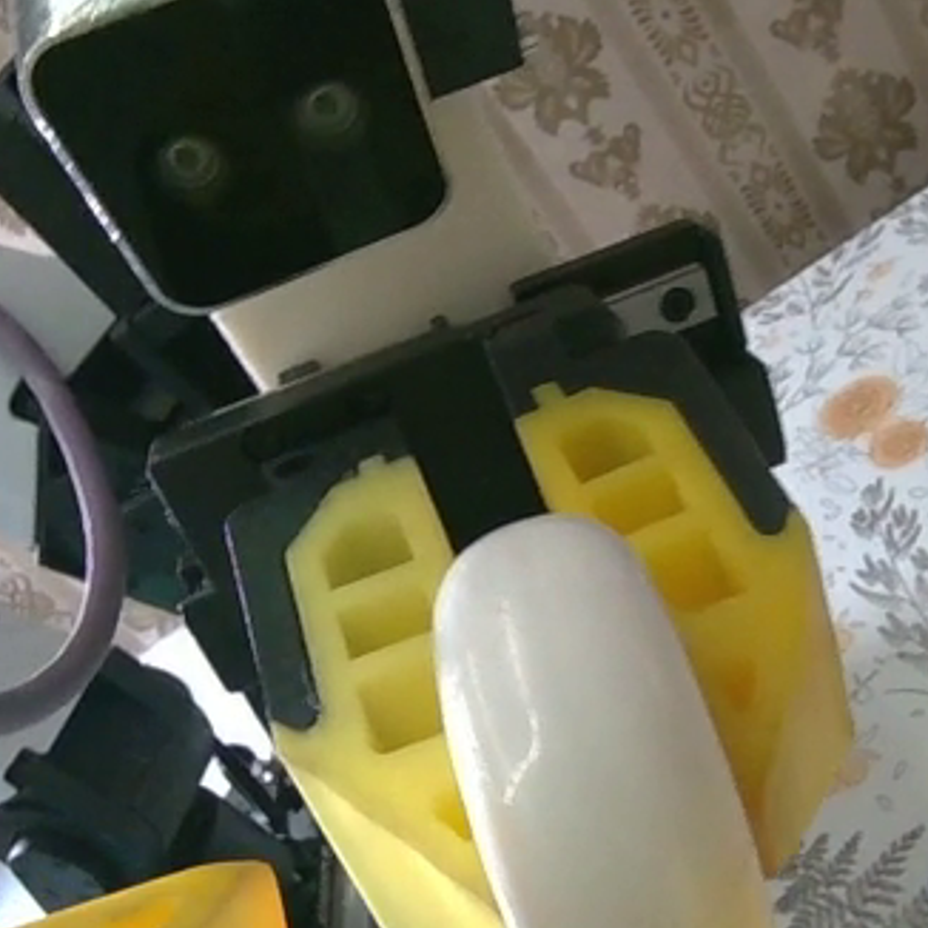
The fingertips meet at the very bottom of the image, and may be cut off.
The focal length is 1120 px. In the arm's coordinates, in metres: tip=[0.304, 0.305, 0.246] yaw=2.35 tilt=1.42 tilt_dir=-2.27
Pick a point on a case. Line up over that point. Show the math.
Case: pixel (613, 804)
Where the gripper would land: (617, 912)
Error right in the image ≈ 0.006 m
Error up in the image ≈ 0.001 m
Image right, in the arm's axes = (cos(yaw), sin(yaw)) = (cos(2.35), sin(2.35)) = (-0.703, 0.711)
Image up, in the arm's axes = (-sin(yaw), cos(yaw)) = (-0.711, -0.703)
Move = error right × image right + error up × image up = 0.006 × (-0.703, 0.711) + 0.001 × (-0.711, -0.703) = (-0.005, 0.004) m
Goal = tip + move = (0.304, 0.305) + (-0.005, 0.004) = (0.299, 0.309) m
Length of the move = √((-0.005)² + 0.004²) = 0.006 m
Lined up to begin with (within 0.02 m)? 0.006 < 0.02, so yes
